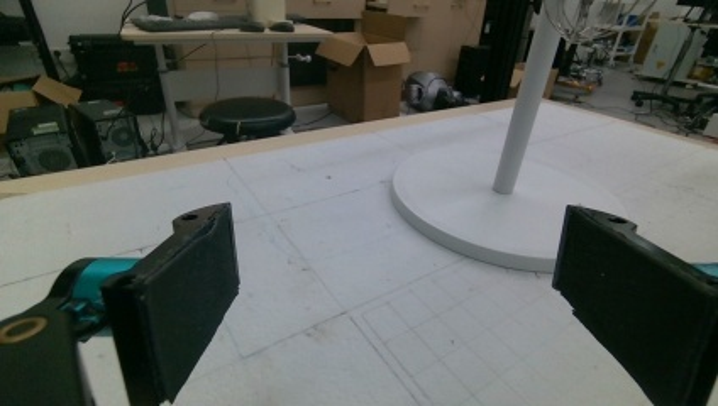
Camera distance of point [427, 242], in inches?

roughly 11.4 in

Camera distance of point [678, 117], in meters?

roughly 3.014 m

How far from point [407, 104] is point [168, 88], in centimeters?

roughly 159.0 cm

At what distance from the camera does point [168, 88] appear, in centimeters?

roughly 171.9 cm

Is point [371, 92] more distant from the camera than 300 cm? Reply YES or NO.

NO

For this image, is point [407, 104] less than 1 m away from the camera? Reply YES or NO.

NO

